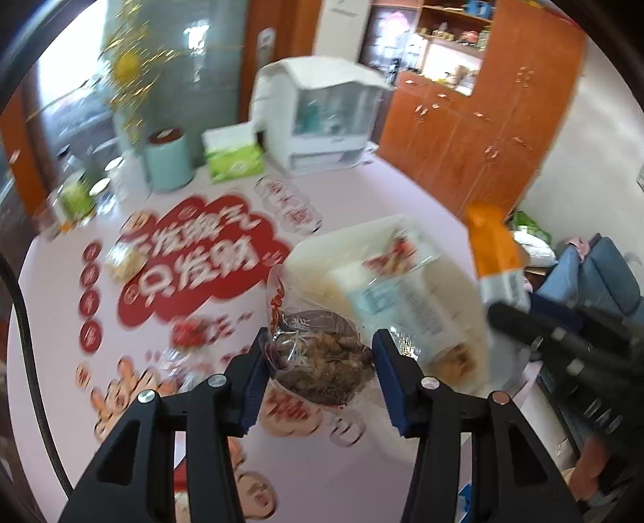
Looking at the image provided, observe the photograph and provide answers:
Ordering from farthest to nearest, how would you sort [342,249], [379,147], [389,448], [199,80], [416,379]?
[379,147] → [199,80] → [342,249] → [389,448] → [416,379]

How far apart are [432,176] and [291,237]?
6.036 ft

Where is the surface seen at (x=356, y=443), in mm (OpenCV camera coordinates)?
(44, 211, 251)

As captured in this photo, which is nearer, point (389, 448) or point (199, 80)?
point (389, 448)

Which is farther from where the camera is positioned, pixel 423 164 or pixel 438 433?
pixel 423 164

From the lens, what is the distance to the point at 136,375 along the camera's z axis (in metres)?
0.246

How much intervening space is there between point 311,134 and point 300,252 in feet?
1.098

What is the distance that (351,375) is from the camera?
0.330ft

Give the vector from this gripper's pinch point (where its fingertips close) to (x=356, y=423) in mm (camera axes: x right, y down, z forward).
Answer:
(46, 155, 137)

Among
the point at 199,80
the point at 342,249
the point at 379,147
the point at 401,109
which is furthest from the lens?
the point at 379,147

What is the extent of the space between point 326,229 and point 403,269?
0.175 metres

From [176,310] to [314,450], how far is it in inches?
10.67

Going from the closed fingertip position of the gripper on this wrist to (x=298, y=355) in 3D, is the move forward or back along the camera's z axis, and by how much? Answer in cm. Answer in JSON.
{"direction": "back", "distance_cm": 3.6}

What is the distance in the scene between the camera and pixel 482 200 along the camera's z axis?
4.971 feet

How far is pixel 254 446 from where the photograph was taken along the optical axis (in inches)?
9.10

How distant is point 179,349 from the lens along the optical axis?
278 millimetres

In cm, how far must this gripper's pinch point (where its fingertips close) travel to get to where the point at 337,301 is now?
21.9

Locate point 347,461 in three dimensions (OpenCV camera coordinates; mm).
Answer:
(33, 228, 235)

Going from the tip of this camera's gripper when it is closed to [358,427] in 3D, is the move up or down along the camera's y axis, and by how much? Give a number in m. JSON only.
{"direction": "down", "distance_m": 0.160}

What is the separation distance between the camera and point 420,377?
8.1 centimetres

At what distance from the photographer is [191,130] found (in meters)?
0.511

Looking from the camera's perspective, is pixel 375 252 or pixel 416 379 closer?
pixel 416 379

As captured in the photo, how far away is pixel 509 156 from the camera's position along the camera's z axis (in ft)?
3.877

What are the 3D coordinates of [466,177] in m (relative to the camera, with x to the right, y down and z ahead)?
(1.117, -0.727, 1.553)

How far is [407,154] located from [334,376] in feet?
7.436

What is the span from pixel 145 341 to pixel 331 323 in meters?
0.315

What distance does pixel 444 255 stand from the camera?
14.23 inches
